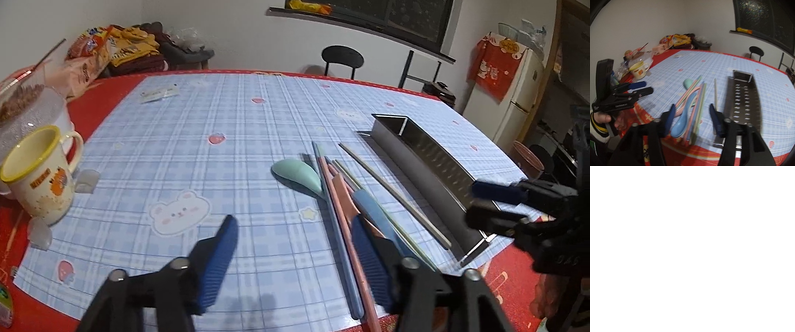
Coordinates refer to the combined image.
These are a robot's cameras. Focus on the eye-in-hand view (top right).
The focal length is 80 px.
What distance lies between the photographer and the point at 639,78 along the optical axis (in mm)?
393

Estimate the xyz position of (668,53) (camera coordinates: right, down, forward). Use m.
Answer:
(-0.228, -0.301, 0.699)

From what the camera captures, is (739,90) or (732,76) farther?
(732,76)

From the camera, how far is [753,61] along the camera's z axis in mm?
444

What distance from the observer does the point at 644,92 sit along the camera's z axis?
0.16 metres

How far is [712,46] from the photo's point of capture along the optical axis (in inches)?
48.07

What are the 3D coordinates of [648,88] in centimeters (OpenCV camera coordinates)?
(-10.4, 0.9, 16.7)

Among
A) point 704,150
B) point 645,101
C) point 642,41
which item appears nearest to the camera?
point 704,150

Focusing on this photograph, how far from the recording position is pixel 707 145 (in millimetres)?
142

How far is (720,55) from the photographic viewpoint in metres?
0.54

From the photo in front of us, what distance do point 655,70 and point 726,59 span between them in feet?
1.52

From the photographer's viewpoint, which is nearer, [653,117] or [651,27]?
[653,117]

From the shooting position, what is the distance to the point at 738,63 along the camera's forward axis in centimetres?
42.4

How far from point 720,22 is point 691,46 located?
0.68 meters

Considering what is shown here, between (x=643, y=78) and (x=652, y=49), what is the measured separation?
54.5 cm

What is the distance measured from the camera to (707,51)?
0.62 m

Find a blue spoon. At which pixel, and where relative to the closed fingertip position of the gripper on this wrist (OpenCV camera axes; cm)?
(681, 122), offset (-2.7, 6.1, 5.6)

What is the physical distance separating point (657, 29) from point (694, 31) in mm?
718
